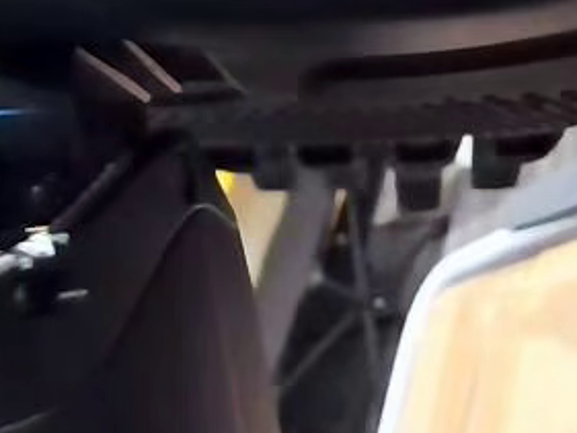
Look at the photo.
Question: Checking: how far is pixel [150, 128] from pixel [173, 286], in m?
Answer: Close to 0.022 m.

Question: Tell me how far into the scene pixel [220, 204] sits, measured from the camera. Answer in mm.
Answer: Approximately 79 mm.

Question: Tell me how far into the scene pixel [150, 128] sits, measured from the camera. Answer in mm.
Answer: I'd estimate 73 mm.

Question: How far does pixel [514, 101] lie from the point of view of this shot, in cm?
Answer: Maybe 7.4 cm.

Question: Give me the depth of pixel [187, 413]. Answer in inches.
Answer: 2.3 in, roughly.

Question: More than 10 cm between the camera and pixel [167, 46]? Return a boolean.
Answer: False

